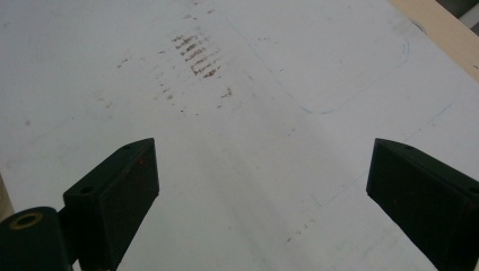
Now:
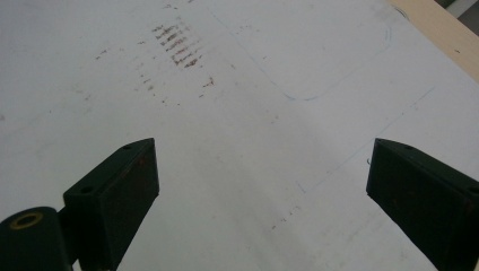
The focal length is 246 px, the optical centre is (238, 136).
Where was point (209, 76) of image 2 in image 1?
[227, 87]
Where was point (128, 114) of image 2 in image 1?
[147, 123]
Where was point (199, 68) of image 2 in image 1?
[217, 78]
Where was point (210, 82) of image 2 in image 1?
[228, 93]
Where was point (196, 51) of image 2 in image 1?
[214, 61]
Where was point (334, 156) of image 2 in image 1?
[350, 170]
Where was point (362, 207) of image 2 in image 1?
[377, 222]
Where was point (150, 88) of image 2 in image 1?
[170, 97]
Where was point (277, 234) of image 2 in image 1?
[292, 246]
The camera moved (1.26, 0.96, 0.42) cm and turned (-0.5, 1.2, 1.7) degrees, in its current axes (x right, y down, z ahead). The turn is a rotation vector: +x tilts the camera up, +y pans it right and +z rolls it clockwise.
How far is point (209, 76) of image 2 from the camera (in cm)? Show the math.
Same point in image 1: (227, 87)
Lens distortion: small
Without the rotation = (227, 87) rotated by (0.5, -1.2, -1.7) degrees = (220, 85)
Parallax in x = 220 - 209 = 11 px
Pixels from centre = 220 - 238 = -18 px
Depth = (focal length * move right - pixels from centre * move ahead) / parallax = (246 * 1.26 - (-18) * 0.42) / 11 = (309.96 - (-7.56)) / 11 = 317.52 / 11 = 28.9 cm
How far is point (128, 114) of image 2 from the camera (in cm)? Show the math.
Same point in image 1: (147, 123)
Lens distortion: small
Without the rotation = (147, 123) rotated by (0.5, -1.2, -1.7) degrees = (141, 124)
Parallax in x = 141 - 128 = 13 px
Pixels from centre = 141 - 238 = -97 px
Depth = (focal length * move right - pixels from centre * move ahead) / parallax = (246 * 1.26 - (-97) * 0.42) / 13 = (309.96 - (-40.74)) / 13 = 350.7 / 13 = 27.0 cm
